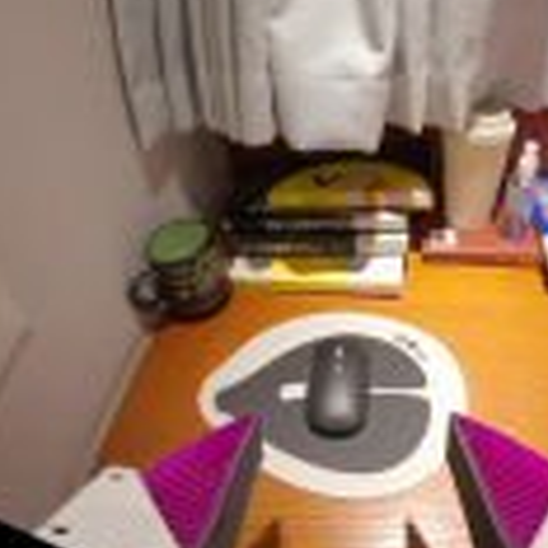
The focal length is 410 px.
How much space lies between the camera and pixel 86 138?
366mm

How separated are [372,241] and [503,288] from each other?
0.17 meters

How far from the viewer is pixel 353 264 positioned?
0.48 metres

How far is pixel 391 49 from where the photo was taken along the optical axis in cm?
29.7

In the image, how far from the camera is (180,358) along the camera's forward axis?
1.525 feet

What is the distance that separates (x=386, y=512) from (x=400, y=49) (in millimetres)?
407

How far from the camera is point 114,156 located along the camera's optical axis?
16.28 inches

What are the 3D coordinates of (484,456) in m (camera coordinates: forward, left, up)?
(0.109, -0.065, -0.060)

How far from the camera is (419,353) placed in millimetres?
399

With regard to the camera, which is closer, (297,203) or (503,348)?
(503,348)

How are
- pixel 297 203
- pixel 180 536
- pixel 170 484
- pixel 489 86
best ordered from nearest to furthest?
pixel 180 536 < pixel 170 484 < pixel 489 86 < pixel 297 203

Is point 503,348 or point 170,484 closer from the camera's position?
point 170,484

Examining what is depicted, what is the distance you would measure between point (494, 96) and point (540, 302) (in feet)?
0.85

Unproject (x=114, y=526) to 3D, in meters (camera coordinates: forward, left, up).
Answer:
(0.079, 0.042, -0.061)

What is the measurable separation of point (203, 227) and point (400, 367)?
27.1cm

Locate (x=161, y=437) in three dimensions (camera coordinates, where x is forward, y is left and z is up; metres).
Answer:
(0.388, 0.121, -0.167)

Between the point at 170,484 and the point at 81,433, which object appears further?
the point at 81,433

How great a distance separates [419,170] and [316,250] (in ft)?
0.55

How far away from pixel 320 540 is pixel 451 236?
0.39 m

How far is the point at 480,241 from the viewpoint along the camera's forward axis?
1.556 ft

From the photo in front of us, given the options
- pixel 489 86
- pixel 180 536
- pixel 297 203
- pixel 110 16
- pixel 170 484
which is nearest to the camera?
pixel 180 536

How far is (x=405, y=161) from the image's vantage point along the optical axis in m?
0.52

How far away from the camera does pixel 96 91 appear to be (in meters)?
0.36
